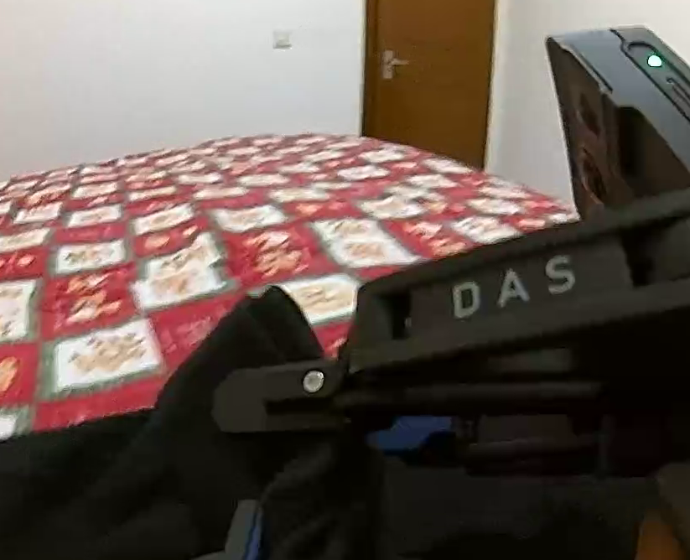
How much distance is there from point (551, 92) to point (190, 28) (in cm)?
189.1

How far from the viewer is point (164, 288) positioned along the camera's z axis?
429mm

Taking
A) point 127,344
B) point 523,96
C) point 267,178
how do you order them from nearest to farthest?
point 127,344 < point 267,178 < point 523,96

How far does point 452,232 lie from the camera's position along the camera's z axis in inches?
24.21

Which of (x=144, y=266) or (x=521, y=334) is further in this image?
(x=144, y=266)

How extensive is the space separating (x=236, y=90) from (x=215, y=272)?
205.1 centimetres

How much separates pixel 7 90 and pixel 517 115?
8.643ft

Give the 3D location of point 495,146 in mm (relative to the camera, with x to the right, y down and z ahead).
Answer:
(936, -863, 3061)

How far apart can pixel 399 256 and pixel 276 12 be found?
86.29 inches

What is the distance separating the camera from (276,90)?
2367 millimetres

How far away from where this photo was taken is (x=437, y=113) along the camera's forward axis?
9.222ft

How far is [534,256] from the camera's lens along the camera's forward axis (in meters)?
0.068

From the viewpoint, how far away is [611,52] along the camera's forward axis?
0.345ft

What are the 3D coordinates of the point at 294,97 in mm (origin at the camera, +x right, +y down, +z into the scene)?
(-233, -913, 2435)

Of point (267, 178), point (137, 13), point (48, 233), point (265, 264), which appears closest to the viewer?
point (265, 264)

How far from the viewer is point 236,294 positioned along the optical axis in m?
0.412

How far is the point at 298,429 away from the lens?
0.118 m

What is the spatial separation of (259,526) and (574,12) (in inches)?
117.68

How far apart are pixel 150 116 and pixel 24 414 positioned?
2.099 metres

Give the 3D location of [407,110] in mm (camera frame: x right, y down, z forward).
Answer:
(344, -946, 2724)

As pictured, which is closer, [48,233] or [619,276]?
[619,276]

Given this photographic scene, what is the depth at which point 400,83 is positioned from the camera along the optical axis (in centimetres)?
264.9

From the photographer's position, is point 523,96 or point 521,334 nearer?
point 521,334
